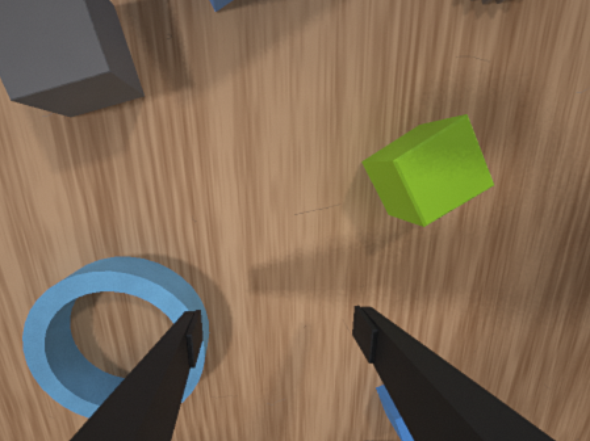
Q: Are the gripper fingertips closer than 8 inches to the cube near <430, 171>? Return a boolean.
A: true
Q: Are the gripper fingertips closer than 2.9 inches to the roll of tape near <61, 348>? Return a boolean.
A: false
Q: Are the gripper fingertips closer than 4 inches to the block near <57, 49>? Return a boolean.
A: false
